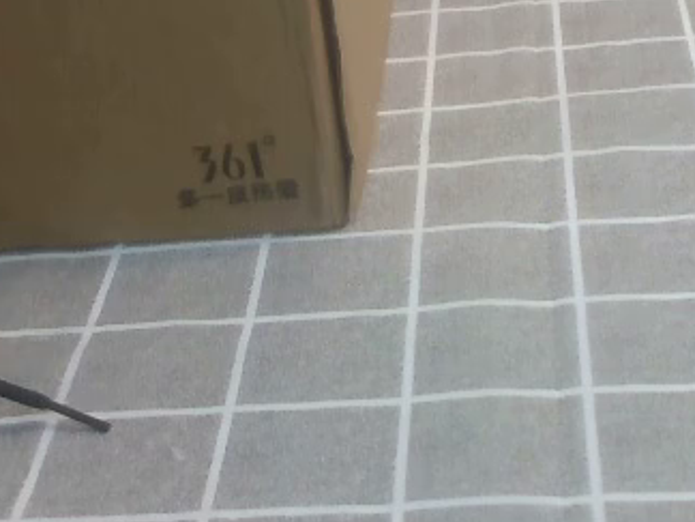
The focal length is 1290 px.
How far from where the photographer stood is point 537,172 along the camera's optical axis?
1.396ft

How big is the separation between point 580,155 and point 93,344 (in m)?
0.171

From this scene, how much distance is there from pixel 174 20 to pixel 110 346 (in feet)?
0.308

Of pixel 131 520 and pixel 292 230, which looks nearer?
pixel 131 520

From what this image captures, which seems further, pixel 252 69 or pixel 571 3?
pixel 571 3

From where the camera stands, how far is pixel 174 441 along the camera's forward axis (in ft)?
1.115

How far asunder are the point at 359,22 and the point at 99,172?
96 millimetres

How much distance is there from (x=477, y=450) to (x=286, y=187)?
4.63 inches

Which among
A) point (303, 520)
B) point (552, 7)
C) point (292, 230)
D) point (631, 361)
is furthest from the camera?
point (552, 7)

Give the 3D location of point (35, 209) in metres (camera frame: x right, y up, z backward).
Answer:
(-0.096, 0.015, -0.410)

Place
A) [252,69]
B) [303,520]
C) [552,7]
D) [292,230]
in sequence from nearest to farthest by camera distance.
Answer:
[303,520], [252,69], [292,230], [552,7]

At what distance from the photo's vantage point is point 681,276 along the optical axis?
1.220 feet

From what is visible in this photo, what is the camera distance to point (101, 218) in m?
0.411

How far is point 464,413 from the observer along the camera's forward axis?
1.099 feet

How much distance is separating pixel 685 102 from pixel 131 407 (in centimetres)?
22.3

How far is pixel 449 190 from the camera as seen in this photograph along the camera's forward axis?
42.4cm

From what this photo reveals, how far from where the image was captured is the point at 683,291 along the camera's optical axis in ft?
1.201

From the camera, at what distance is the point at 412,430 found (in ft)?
1.089

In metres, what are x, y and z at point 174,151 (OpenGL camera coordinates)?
(-0.052, 0.032, -0.395)

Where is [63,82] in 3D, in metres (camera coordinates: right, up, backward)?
(-0.081, 0.050, -0.382)

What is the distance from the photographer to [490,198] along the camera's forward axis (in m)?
0.417

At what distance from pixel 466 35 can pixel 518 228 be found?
0.135 meters

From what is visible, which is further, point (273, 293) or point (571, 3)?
point (571, 3)
